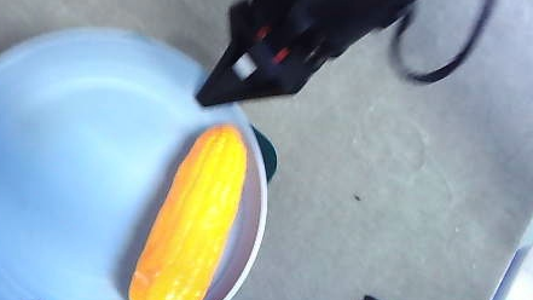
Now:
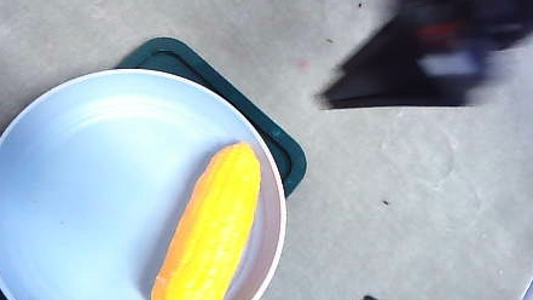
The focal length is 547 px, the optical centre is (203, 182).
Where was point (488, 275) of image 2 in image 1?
[461, 268]
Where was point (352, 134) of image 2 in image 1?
[323, 130]
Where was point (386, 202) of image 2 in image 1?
[357, 198]
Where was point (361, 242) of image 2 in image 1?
[334, 239]
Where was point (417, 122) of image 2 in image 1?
[389, 117]
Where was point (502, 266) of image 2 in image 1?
[474, 260]
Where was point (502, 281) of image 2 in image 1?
[474, 274]
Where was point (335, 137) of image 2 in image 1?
[306, 133]
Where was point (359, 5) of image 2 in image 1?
out of view
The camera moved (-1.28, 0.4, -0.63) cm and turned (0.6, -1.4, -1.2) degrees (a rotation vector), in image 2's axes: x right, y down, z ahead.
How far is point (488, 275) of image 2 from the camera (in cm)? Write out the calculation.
In image 1: (461, 268)
Lens distortion: small
With the camera's turn undone = (461, 268) rotated by (-0.6, 1.4, 1.2) degrees = (476, 281)
Disparity in x = 476 − 488 = -12 px
Pixels from centre = 476 − 203 = 273 px
Depth = (focal length × move right − pixels from centre × move ahead) / disparity = (547 × (-1.28) − 273 × (-0.63)) / (-12) = (-700.16 − (-171.99)) / (-12) = -528.17 / (-12) = 44.0 cm
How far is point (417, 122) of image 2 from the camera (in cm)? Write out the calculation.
In image 1: (389, 117)
Lens distortion: small
With the camera's turn undone = (389, 117) rotated by (-0.6, 1.4, 1.2) degrees = (405, 126)
Disparity in x = 405 − 417 = -12 px
Pixels from centre = 405 − 203 = 202 px
Depth = (focal length × move right − pixels from centre × move ahead) / disparity = (547 × (-1.28) − 202 × (-0.63)) / (-12) = (-700.16 − (-127.26)) / (-12) = -572.9 / (-12) = 47.7 cm
